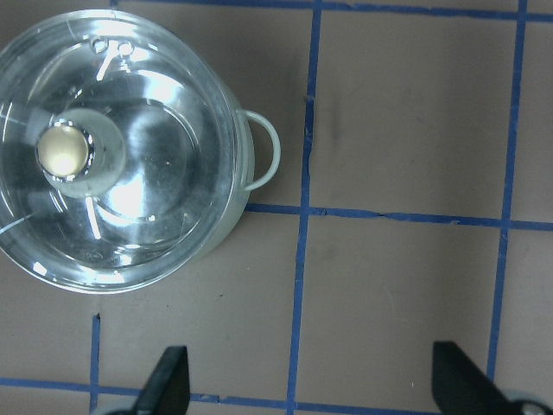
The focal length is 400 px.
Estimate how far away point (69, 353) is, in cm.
49.5
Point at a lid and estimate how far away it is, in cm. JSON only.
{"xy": [117, 146], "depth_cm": 31.4}
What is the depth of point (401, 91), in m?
0.464
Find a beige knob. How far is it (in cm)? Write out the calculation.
Pixel: (62, 149)
Opposite edges: (63, 125), (63, 177)
Size in pixels = 177 - 125 = 52 px
Physical size ~ 3.8 cm
Distance = focal length * physical size / size in pixels = 400 * 3.8 / 52 = 29.2 cm
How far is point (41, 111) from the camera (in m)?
0.387
